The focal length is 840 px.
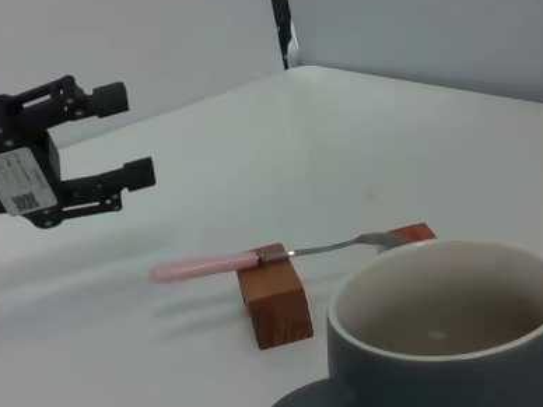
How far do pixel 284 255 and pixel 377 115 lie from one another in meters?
0.337

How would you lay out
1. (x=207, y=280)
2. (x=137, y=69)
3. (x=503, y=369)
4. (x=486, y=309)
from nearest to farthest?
(x=503, y=369)
(x=486, y=309)
(x=207, y=280)
(x=137, y=69)

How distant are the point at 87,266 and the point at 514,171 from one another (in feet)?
0.983

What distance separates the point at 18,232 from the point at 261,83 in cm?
38.6

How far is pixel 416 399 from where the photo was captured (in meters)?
0.254

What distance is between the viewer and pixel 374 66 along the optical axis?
0.897 meters

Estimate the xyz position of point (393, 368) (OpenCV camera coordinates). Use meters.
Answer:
(0.036, 0.048, 0.254)

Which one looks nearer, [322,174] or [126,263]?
[126,263]

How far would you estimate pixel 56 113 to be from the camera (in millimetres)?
467

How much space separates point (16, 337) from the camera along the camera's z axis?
1.654 ft

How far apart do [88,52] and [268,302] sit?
0.512 meters

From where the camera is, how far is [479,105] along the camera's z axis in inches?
28.98

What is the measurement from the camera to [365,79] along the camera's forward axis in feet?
2.911

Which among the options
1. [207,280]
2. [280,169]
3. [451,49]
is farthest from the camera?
[451,49]

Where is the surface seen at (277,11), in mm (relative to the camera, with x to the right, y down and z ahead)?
(8, -228, 998)

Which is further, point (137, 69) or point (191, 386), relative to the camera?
point (137, 69)

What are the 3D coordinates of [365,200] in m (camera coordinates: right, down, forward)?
(0.066, -0.002, 0.593)

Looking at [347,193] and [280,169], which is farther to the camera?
[280,169]

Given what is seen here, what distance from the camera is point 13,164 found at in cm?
46.7

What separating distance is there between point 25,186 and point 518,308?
0.292 meters

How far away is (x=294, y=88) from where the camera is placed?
0.909 m

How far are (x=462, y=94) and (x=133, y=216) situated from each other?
1.065 ft

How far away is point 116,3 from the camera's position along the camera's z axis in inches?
33.85
